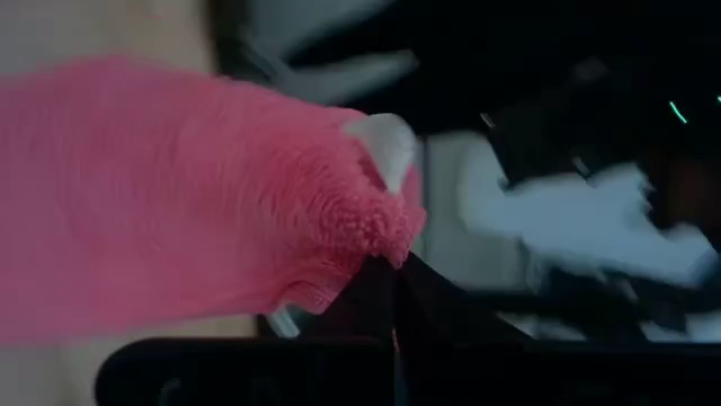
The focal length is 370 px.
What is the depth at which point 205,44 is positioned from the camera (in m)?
0.396

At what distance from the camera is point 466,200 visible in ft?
8.175

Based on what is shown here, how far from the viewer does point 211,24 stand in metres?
0.396

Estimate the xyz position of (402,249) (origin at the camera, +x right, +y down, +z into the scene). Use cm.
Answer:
(1.0, 1.1, 9.7)

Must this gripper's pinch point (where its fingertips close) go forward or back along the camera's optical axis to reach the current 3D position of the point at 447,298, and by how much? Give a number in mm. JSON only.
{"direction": "back", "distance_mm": 36}

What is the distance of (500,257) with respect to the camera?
3.522 m

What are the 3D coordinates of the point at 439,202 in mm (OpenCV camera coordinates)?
(532, -30, 2545)

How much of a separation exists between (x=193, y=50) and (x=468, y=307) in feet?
1.374

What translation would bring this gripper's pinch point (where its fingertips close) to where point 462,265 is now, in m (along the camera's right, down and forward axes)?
(0.793, 0.458, 2.852)

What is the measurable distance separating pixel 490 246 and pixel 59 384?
331.5cm

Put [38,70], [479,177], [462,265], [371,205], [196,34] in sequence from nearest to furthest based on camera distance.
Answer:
[371,205] < [38,70] < [196,34] < [479,177] < [462,265]

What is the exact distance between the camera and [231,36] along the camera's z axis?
0.378 m

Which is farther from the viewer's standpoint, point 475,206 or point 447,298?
point 475,206

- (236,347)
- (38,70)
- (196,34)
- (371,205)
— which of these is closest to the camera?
(236,347)

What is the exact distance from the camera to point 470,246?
9.870 ft

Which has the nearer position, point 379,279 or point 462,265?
point 379,279

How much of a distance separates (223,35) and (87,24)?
4.63 inches

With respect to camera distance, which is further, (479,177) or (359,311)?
(479,177)

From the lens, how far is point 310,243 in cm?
10.4

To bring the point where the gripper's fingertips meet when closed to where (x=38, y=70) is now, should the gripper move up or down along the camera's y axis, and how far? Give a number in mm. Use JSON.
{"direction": "up", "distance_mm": 130}

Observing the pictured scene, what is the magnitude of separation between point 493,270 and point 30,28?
357.6 cm

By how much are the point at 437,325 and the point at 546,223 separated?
7.965 ft

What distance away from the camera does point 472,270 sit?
3.124 m

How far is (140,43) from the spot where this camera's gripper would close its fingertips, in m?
0.372

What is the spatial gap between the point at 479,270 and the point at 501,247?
1.384 ft

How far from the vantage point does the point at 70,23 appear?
30.6 cm

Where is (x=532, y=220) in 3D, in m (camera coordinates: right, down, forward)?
(1.057, 0.086, 2.276)
